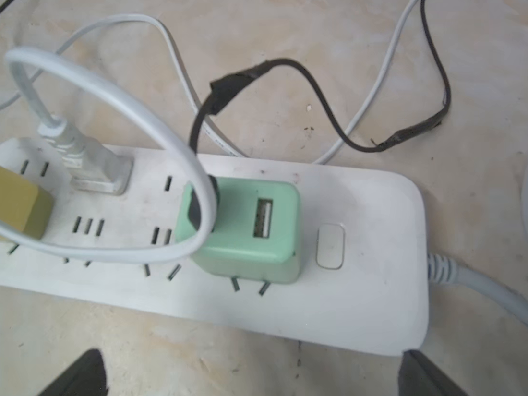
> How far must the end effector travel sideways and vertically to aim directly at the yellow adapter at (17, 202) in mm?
left by 105 / up by 12
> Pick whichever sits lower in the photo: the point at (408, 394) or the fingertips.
The point at (408, 394)
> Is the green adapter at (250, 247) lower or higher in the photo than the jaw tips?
Higher
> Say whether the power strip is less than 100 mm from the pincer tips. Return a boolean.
True
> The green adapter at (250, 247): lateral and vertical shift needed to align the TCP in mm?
left by 2 / up by 22
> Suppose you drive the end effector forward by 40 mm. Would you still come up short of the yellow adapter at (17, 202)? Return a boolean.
True
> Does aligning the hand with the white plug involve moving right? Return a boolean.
False
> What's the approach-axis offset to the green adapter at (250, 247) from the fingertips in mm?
17
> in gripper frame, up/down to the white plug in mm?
up by 20
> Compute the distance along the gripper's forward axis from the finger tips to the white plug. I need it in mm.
68
